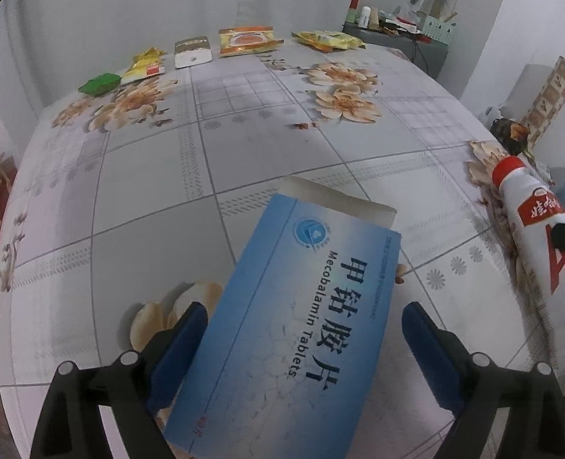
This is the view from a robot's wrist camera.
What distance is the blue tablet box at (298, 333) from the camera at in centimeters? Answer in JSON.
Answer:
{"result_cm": 9.3}
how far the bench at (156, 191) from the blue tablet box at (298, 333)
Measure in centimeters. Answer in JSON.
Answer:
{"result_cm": 14.6}
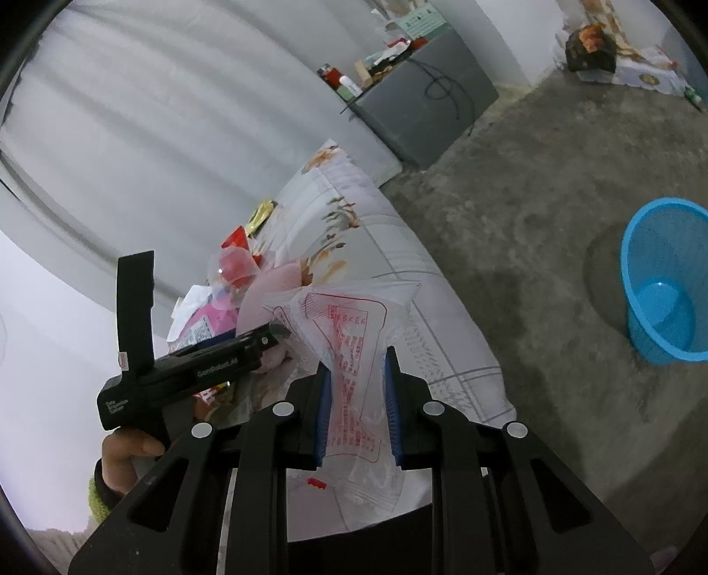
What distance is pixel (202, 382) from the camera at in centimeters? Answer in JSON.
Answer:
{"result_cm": 14.6}
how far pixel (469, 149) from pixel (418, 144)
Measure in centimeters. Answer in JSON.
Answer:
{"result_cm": 20.0}
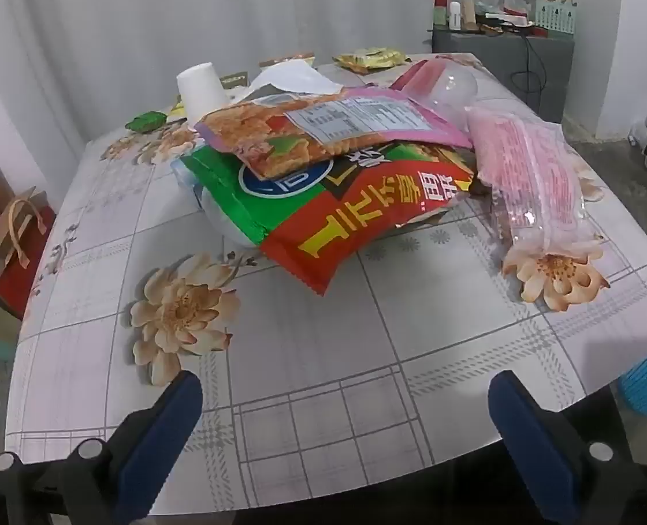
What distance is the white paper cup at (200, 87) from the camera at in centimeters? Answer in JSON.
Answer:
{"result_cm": 41.5}
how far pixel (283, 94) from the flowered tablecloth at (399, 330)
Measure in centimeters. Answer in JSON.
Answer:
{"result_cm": 21.7}
